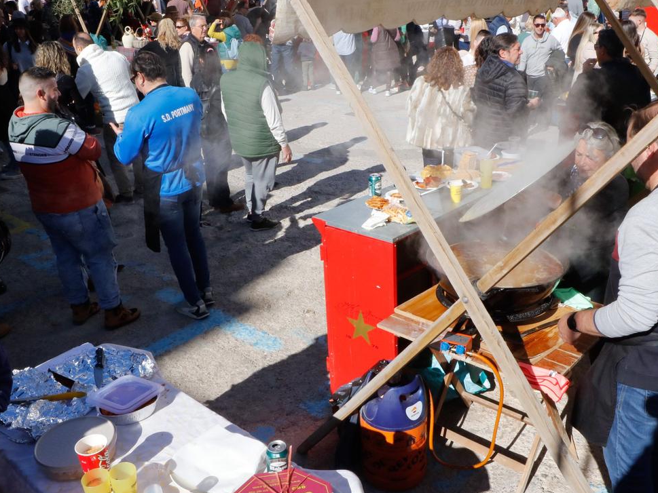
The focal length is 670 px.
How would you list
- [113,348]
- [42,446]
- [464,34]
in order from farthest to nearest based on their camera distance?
[464,34], [113,348], [42,446]

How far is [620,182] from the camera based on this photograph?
4.36 meters

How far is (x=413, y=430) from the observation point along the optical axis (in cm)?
357

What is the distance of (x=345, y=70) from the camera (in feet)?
8.62

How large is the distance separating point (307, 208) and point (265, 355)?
3153mm

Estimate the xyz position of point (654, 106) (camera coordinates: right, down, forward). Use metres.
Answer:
(1.52, -0.65, 3.09)

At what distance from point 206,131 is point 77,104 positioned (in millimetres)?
1534

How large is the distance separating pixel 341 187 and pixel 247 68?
102 inches

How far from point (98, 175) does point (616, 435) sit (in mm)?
3903

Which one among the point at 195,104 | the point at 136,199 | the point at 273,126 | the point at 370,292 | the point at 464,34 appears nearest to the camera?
the point at 370,292

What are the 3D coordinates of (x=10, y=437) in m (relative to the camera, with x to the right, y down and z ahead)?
(-1.30, 0.78, 2.75)

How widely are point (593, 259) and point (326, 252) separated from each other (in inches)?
73.1

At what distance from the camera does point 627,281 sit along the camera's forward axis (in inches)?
103

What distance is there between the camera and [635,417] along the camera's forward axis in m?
2.88

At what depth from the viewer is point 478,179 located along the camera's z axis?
196 inches

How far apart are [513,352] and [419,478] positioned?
876mm

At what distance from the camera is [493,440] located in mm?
3601

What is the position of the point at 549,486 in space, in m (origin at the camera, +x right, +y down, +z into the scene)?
(1.23, 1.33, 3.72)

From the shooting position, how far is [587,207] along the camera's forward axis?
451 centimetres

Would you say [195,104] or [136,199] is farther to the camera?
[136,199]

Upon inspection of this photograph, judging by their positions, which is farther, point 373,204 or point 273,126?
point 273,126

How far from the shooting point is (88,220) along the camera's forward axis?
492 centimetres

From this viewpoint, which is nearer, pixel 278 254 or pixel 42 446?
pixel 42 446
